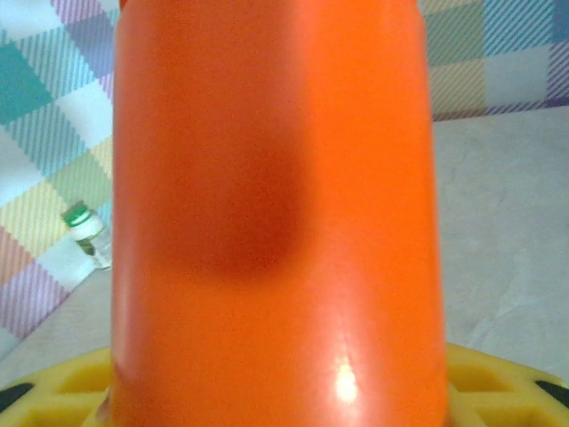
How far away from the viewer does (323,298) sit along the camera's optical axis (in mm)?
47

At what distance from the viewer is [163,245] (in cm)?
5.1

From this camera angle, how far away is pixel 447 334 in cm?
30.1

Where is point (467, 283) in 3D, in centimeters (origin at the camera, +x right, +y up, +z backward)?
(18.1, -6.6, -33.4)

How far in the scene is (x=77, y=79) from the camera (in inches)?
22.72

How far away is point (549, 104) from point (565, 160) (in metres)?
0.217

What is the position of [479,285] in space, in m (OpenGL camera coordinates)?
(0.190, -0.067, -0.328)

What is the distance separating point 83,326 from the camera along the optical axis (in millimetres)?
480

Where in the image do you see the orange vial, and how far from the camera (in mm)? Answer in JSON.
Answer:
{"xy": [276, 213], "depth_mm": 48}

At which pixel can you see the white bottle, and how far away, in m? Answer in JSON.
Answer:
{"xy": [86, 233], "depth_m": 0.537}

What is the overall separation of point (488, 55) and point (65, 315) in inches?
30.96

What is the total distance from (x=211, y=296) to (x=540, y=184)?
0.481 m

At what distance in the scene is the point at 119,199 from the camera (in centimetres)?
5.8

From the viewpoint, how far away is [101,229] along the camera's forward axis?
1.815 feet

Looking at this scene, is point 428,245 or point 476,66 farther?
point 476,66

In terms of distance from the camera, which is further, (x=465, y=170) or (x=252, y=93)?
(x=465, y=170)

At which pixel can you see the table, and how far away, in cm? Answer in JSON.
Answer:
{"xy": [507, 231], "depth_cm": 36.7}

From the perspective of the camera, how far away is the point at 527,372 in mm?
63

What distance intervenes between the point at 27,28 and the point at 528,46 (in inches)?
30.33

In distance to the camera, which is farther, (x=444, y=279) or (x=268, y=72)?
(x=444, y=279)
